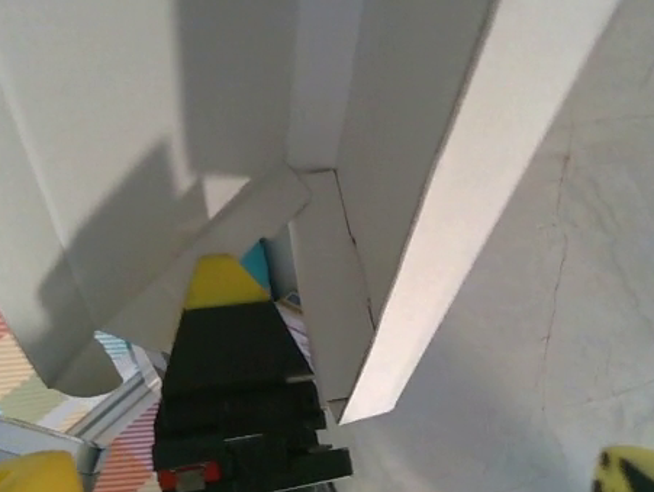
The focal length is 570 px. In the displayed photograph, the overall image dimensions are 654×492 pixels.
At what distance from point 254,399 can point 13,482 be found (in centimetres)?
14.1

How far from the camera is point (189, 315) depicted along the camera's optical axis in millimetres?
222

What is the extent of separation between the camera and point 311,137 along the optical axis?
0.911ft

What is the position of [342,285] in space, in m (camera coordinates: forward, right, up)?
(0.255, 0.007, -0.018)

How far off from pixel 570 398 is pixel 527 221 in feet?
0.339

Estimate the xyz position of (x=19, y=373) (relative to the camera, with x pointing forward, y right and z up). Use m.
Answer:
(0.680, -0.372, -0.155)

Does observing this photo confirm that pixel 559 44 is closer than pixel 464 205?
Yes

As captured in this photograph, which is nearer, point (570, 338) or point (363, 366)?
point (363, 366)

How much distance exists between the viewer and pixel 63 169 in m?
0.169

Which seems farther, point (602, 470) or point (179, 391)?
point (179, 391)

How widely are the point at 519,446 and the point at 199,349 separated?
0.215 metres

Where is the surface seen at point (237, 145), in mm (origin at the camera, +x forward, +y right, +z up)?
(240, -38, 42)

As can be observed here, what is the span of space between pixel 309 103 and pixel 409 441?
26.9cm

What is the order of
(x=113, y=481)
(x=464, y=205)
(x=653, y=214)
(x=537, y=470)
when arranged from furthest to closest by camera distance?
(x=113, y=481) → (x=537, y=470) → (x=653, y=214) → (x=464, y=205)

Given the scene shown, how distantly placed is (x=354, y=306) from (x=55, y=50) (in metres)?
0.150

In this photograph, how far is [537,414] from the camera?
306 millimetres

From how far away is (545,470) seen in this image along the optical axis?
0.330 metres

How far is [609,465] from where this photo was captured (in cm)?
8.5

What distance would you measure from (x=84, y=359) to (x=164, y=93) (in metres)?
0.106

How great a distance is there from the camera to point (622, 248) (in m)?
0.219

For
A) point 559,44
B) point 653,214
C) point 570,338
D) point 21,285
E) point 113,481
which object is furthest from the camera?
point 113,481

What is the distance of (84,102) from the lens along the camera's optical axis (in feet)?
0.537

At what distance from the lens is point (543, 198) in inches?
9.05
